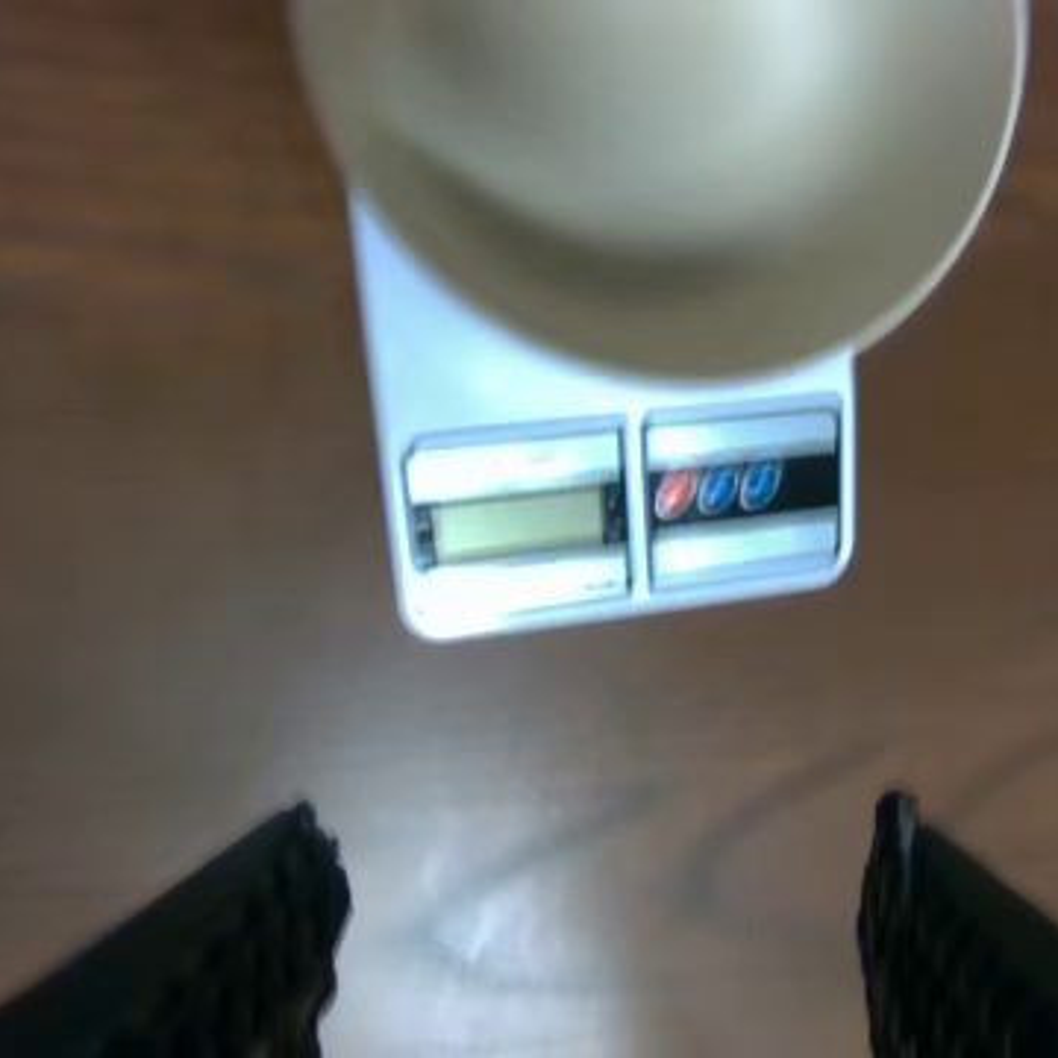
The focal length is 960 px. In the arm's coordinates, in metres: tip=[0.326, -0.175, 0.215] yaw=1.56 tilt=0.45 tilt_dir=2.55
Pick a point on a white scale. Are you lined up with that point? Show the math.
White scale: pixel (606, 498)
Going straight down, the gripper lands at: (433, 585)
Offset right in the image ≈ 0.055 m
Offset up in the image ≈ 0.027 m
Image right, in the arm's axes = (cos(yaw), sin(yaw)) = (cos(1.56), sin(1.56)) = (0.011, 1.000)
Image up, in the arm's axes = (-sin(yaw), cos(yaw)) = (-1.000, 0.011)
Move = offset right * image right + offset up * image up = 0.055 * (0.011, 1.000) + 0.027 * (-1.000, 0.011) = (-0.026, 0.055) m
Target = tip + move = (0.326, -0.175) + (-0.026, 0.055) = (0.300, -0.120) m
Length of the move = sqrt((-0.026)^2 + 0.055^2) = 0.061 m
Lined up (within 0.02 m)? 0.061 >= 0.02, so no
